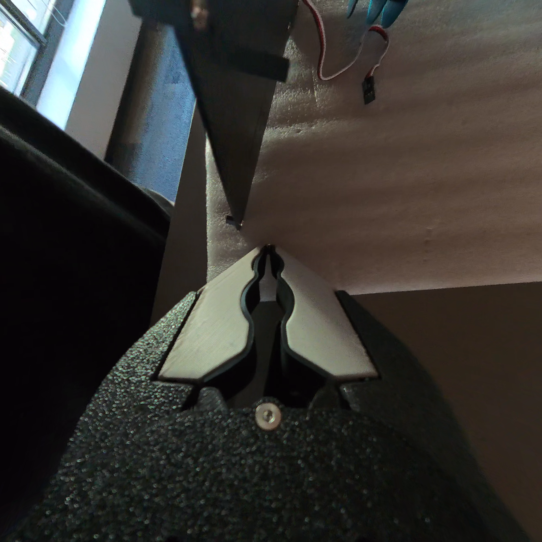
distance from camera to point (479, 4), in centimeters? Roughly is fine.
17cm
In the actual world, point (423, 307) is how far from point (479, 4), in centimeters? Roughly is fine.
24cm
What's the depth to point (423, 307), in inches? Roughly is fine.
5in
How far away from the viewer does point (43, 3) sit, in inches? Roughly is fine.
54in
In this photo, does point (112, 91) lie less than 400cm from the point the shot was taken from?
Yes
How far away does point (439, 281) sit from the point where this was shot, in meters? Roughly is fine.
0.14m
